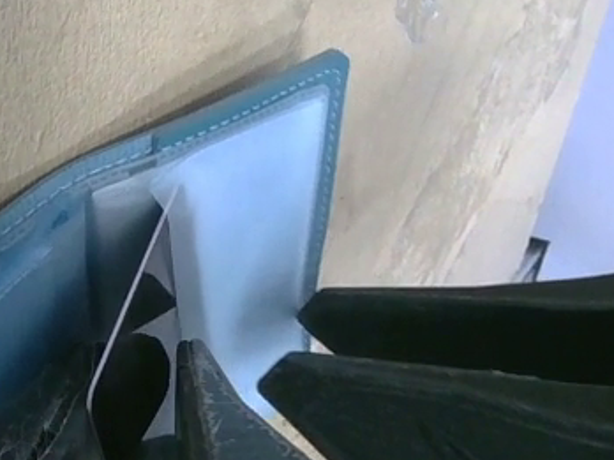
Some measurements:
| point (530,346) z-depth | 188 mm |
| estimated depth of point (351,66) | 218 mm |
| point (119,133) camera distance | 137 mm |
